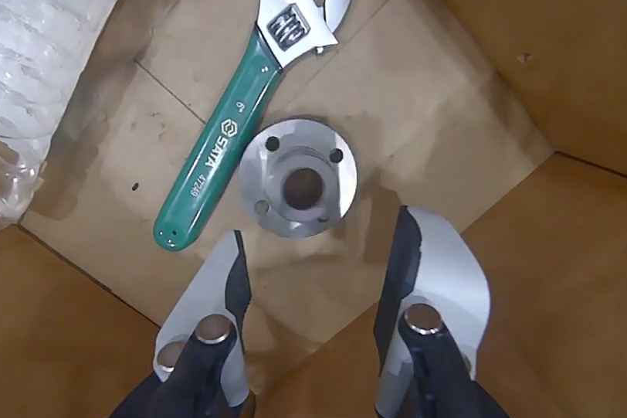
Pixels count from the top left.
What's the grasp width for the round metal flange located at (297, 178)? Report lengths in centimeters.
I'd put it at 5.6 cm.
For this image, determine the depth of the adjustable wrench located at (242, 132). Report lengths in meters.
Estimated at 0.160 m.
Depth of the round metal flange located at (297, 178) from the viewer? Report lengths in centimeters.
Close to 16.6 cm.
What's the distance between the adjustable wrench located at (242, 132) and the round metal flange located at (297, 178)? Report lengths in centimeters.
Best guess: 3.1 cm.
